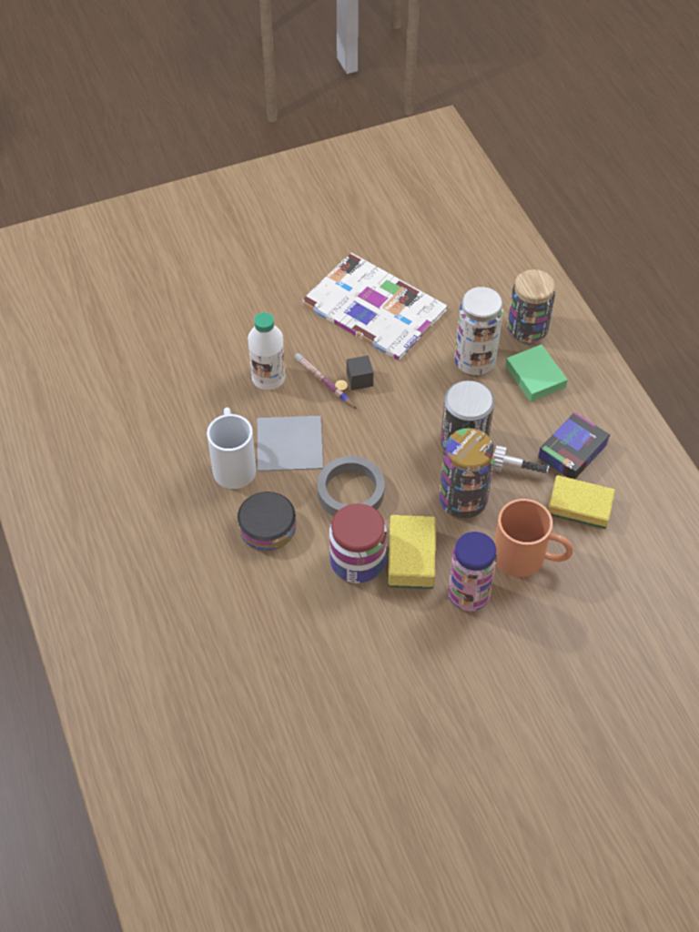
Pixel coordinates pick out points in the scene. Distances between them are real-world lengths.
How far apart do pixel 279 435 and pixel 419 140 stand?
711 millimetres

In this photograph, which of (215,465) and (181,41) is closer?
(215,465)

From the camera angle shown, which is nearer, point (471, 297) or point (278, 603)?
point (278, 603)

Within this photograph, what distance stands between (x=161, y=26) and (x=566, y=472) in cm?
245.3

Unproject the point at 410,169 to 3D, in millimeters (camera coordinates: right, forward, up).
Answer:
(111, 2365, 534)

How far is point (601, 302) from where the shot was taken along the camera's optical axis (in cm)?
324.6

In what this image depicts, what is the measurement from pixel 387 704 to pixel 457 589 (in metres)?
0.186

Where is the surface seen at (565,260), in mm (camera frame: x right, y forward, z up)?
(548, 3326, 521)

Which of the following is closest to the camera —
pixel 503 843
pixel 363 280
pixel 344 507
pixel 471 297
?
pixel 503 843

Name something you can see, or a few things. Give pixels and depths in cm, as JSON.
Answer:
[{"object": "can", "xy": [467, 409], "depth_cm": 192.0}, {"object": "box", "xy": [536, 372], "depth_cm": 207.1}]

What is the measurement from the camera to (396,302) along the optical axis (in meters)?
2.169

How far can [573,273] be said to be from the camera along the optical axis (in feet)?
10.832

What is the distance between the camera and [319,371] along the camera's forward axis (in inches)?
82.68

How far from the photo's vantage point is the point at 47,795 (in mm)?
2527

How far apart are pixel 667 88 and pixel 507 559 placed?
90.55 inches

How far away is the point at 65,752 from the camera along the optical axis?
8.457ft

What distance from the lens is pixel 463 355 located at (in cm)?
206.2

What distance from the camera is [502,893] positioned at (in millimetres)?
1629
